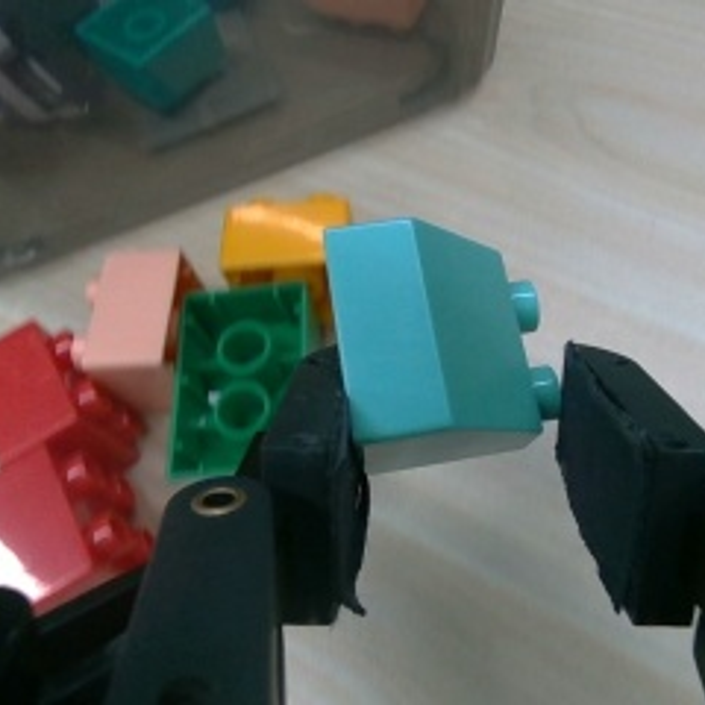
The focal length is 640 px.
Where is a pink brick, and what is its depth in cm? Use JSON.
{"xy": [139, 309], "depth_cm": 15.1}
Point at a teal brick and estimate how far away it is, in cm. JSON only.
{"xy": [433, 339], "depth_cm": 8.5}
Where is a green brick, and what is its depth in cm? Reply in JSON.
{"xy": [242, 374], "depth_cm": 15.2}
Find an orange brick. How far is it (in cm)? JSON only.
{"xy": [277, 236], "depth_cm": 15.7}
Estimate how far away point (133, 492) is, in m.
0.16
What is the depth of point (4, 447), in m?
0.14
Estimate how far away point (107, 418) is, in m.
0.15
